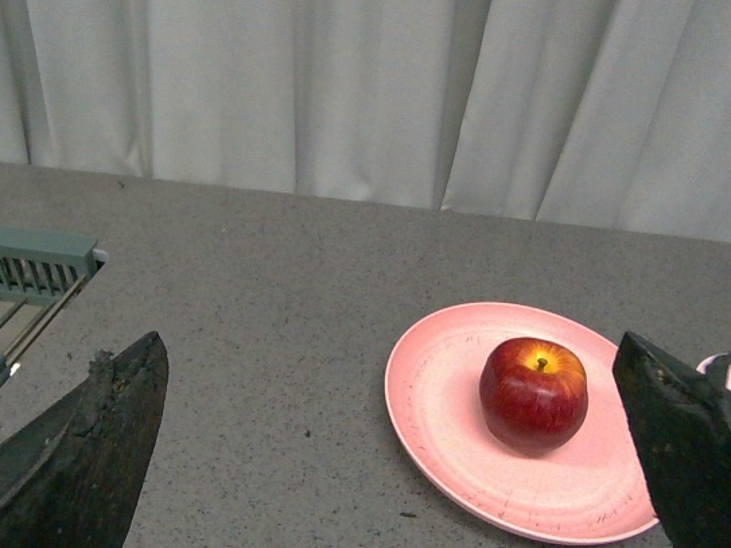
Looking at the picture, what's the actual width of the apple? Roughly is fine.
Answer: 7 cm
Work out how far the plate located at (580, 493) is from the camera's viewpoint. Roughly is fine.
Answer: 38 cm
